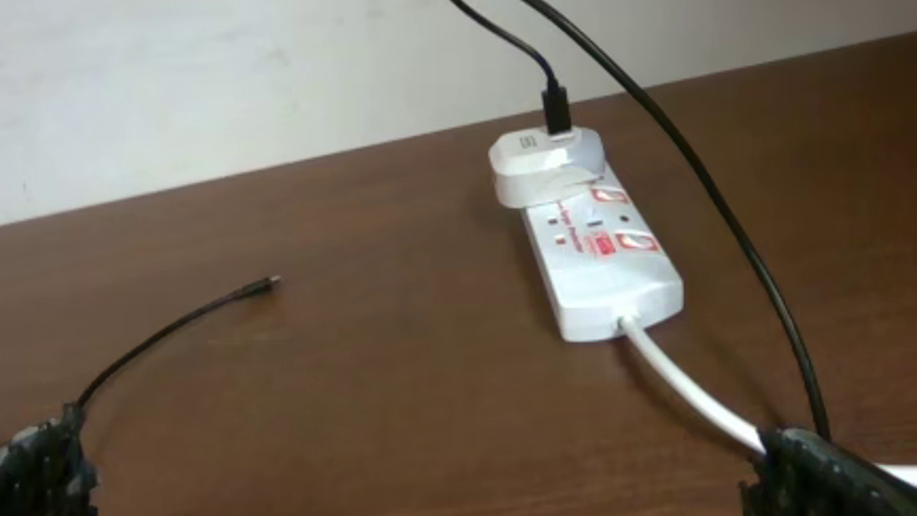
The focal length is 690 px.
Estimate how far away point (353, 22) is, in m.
0.575
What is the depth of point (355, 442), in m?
0.325
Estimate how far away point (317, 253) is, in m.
0.482
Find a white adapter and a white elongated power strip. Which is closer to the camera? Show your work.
White adapter: pixel (544, 164), depth ≈ 41.7 cm
White elongated power strip: pixel (610, 274), depth ≈ 35.4 cm
Comparison: 35.4 < 41.7
Closer to the camera: white elongated power strip
